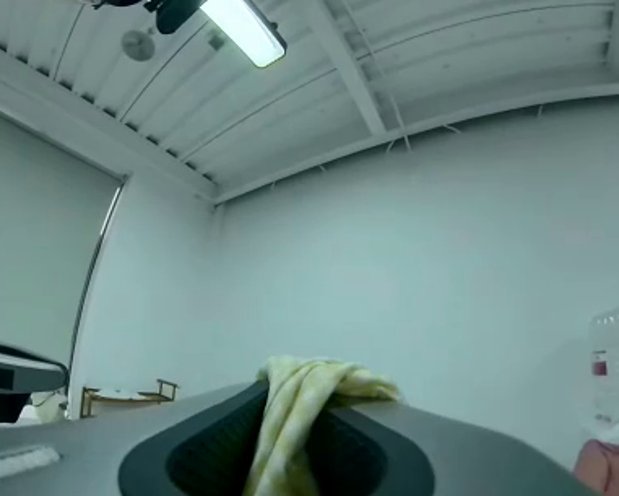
Question: Which of the two, the point at x=163, y=189 or the point at x=117, y=234, is further from the camera?
Answer: the point at x=163, y=189

Question: the depth at the point at x=114, y=103, in feet?
Answer: 4.8 ft

Question: what depth is the point at x=351, y=69 at
Report lengths in feet.
Answer: 4.0 ft

Question: In terms of distance to the camera, which is greater: the point at x=215, y=303 or the point at x=343, y=213?
Answer: the point at x=215, y=303

Question: Give me the depth of the point at x=374, y=95. Report lengths in feet.
Answer: 5.0 ft

Question: Could you tell me how far apart the point at x=374, y=95 and the point at x=351, y=69 really are, in feet?
Answer: 1.1 ft

Question: how far away is the point at x=117, y=234 from the point at x=215, y=303
Report lengths in feet.
Answer: 3.5 ft

